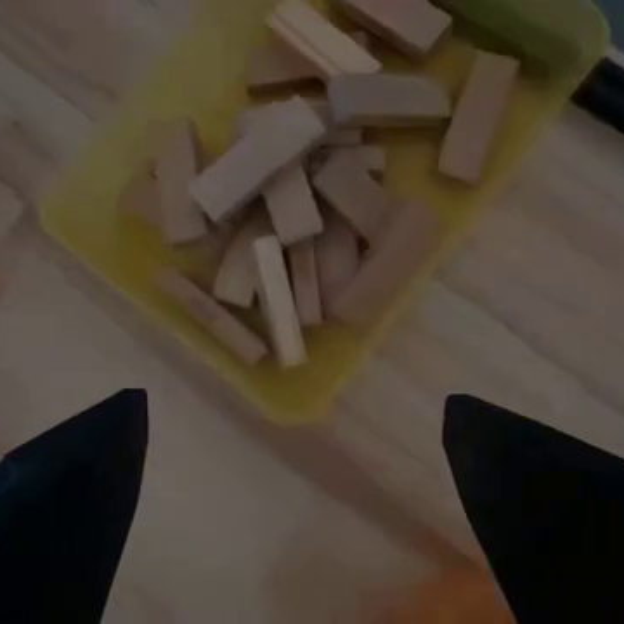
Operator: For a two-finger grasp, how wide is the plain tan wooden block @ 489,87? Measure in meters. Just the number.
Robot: 0.026
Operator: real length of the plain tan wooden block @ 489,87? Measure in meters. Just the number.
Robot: 0.076
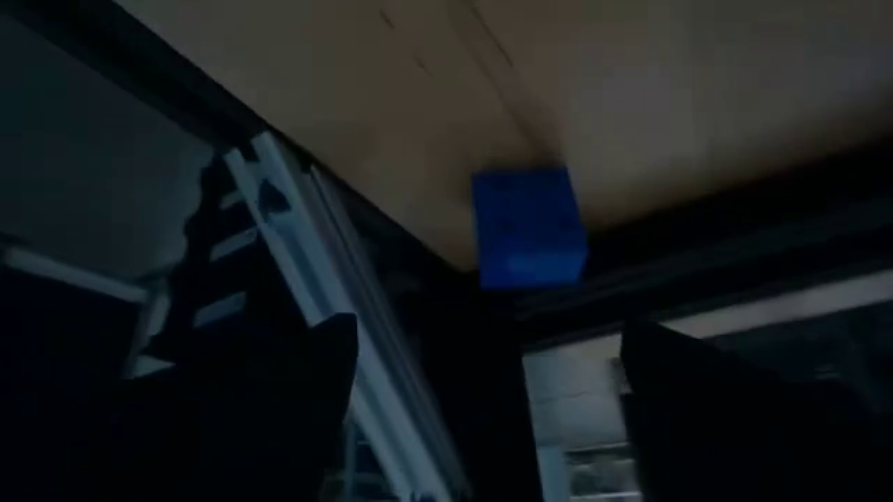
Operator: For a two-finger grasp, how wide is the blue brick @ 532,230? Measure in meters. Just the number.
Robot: 0.031
